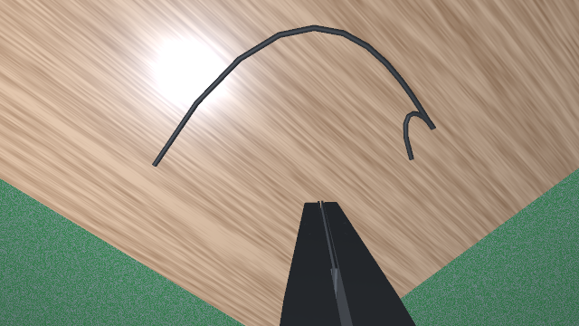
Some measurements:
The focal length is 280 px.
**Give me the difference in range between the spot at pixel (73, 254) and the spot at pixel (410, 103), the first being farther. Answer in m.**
1.08

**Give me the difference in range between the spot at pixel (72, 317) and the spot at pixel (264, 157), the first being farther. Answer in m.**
1.21

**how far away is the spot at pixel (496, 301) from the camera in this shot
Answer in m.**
1.39

